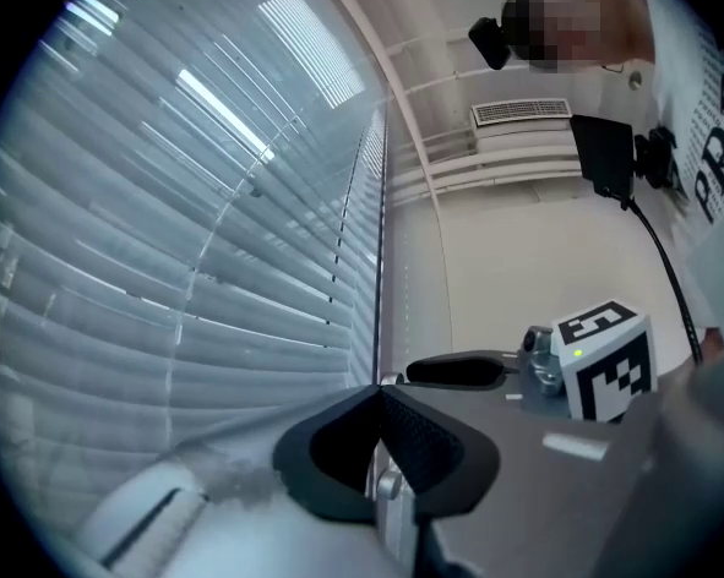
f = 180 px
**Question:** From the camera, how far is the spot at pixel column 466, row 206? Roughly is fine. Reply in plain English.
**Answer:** From where the picture was taken, the spot at pixel column 466, row 206 is about 181 cm away.

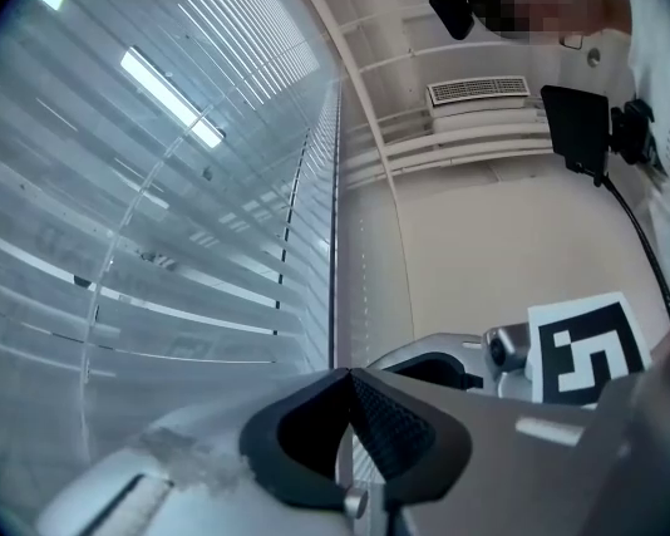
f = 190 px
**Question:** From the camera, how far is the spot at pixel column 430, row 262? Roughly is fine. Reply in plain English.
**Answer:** From where the picture was taken, the spot at pixel column 430, row 262 is about 154 cm away.

